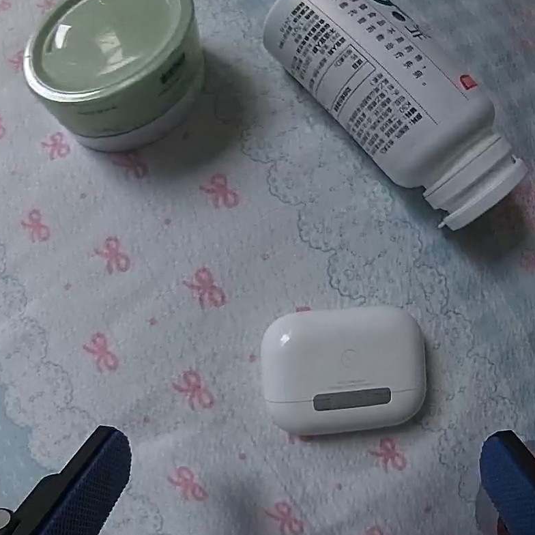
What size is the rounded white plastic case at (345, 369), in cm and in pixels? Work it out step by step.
Real span ≈ 5.6 cm
Edge pixels: (262, 375), (424, 365)
Span in pixels = √((424 − 262)² + (375 − 365)²) = 162 px
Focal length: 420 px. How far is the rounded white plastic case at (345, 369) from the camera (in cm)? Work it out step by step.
Depth = focal length × real span ÷ span in pixels = 420 × 5.6 ÷ 162 = 14.5 cm
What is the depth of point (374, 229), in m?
0.156
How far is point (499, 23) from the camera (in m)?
0.162
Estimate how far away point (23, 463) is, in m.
0.141
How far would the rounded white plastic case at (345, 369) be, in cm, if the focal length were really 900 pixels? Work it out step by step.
Depth = focal length × real span ÷ span in pixels = 900 × 5.6 ÷ 162 = 31.1 cm
